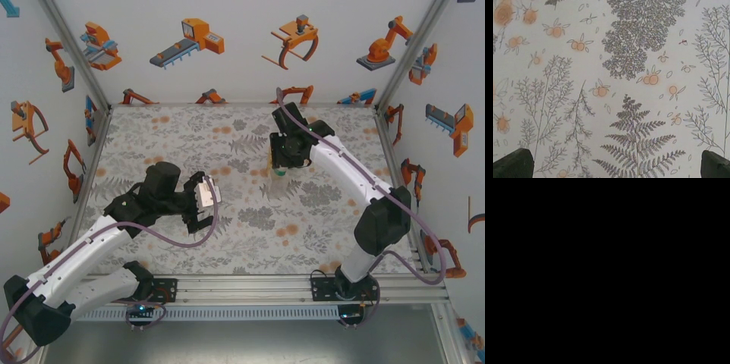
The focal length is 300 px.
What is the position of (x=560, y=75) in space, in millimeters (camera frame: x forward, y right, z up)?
(360, -61, 16)

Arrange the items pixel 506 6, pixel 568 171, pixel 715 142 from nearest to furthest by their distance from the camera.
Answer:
pixel 715 142 → pixel 568 171 → pixel 506 6

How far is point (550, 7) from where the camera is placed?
379 mm

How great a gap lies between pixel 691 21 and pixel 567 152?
0.203 metres

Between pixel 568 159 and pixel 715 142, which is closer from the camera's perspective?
pixel 715 142

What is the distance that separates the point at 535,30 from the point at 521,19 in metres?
0.027

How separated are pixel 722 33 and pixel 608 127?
160 mm

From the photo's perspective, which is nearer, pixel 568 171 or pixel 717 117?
pixel 717 117

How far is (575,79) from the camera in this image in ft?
1.163

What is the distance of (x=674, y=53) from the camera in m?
0.331

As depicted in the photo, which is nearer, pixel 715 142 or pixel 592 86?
pixel 715 142

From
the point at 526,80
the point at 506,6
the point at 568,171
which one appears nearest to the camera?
the point at 568,171

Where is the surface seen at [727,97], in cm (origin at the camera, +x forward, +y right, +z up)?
(31.0, 12.1, -0.9)

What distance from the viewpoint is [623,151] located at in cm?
32.6

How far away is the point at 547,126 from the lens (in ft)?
1.160

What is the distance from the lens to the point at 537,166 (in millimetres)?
348

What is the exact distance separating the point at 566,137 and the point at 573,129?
12 millimetres

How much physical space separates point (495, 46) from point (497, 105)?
0.077 m

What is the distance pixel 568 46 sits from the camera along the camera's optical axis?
36.4cm

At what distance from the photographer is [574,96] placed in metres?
0.351

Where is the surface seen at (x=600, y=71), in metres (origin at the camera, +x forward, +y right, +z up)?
(0.349, -0.013, 0.020)

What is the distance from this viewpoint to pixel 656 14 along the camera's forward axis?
1.127 ft

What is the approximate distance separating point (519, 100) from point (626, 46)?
0.146 metres
